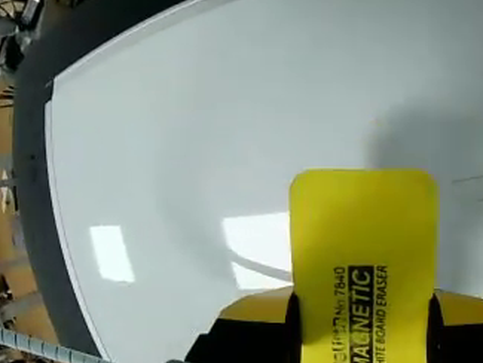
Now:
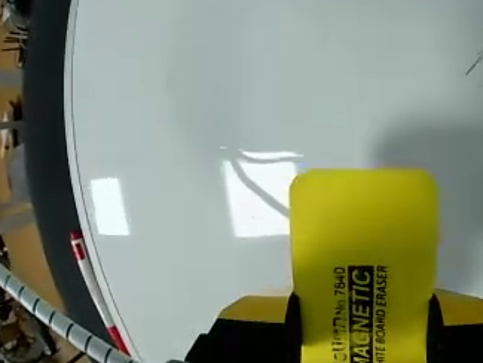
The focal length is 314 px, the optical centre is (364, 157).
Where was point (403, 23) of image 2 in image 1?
out of view
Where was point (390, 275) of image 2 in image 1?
moved
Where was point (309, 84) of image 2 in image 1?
out of view
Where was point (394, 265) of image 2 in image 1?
moved
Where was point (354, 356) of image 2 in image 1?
moved
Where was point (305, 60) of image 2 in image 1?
out of view
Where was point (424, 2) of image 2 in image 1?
out of view
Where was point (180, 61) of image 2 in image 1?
out of view
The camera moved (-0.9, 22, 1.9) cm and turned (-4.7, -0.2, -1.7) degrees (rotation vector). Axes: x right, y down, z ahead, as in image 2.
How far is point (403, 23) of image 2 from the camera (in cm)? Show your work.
Match in image 1: out of view, so can't triangulate
Depth ≈ 16.5 cm
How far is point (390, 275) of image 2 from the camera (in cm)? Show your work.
Match in image 1: it moved, so can't triangulate
Depth ≈ 9.3 cm
